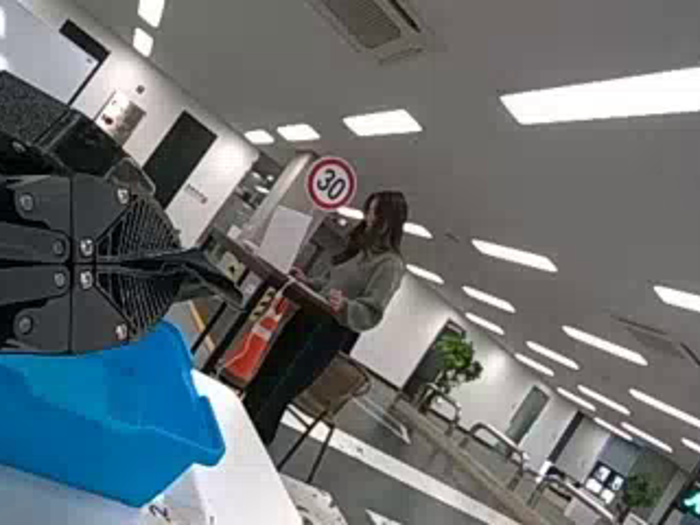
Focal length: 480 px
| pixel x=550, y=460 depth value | 20.0 feet. |
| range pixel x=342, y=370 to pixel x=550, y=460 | 15.4 feet. |
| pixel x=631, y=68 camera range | 7.6 feet. |
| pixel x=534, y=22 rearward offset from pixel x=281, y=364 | 1.5 feet. |
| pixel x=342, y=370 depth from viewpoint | 8.8 feet. |
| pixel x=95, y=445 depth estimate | 1.1 feet. |
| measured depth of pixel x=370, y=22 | 10.5 feet. |
